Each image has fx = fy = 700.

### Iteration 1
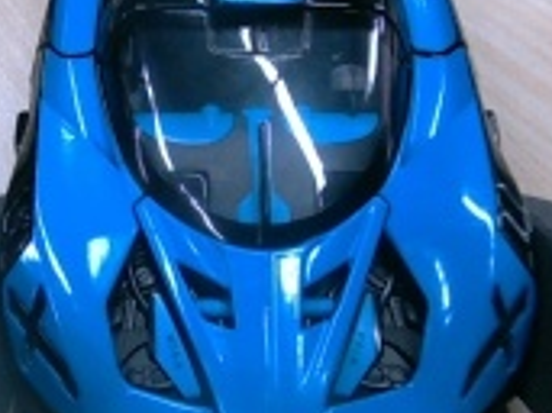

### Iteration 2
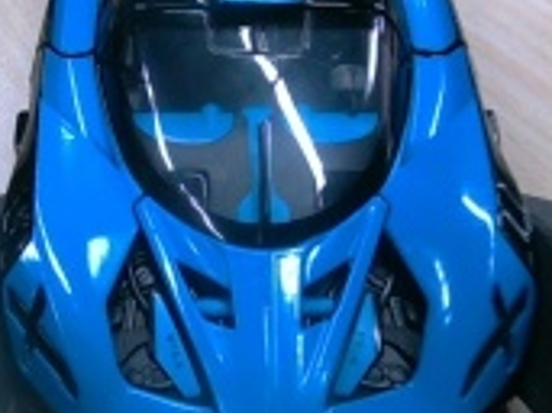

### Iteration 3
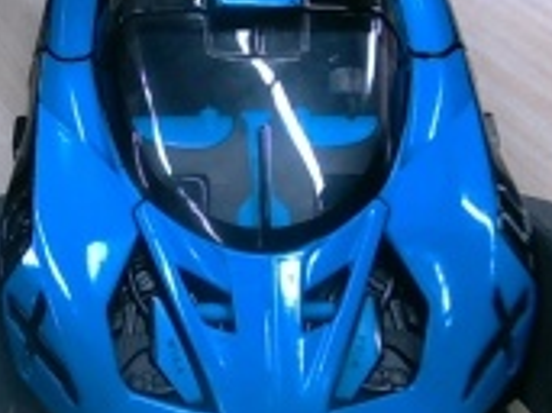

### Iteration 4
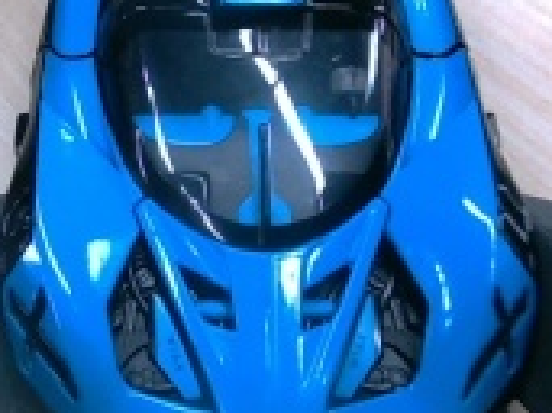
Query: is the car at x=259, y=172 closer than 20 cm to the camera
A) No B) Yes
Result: B
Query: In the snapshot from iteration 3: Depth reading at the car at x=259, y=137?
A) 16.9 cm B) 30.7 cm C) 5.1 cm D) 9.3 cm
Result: D
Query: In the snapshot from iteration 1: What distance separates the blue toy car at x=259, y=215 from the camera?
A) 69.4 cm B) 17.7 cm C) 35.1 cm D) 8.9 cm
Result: D
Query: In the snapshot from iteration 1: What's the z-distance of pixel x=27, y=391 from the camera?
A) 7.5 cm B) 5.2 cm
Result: A
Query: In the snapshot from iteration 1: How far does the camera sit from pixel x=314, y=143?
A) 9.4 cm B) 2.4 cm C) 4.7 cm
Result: A
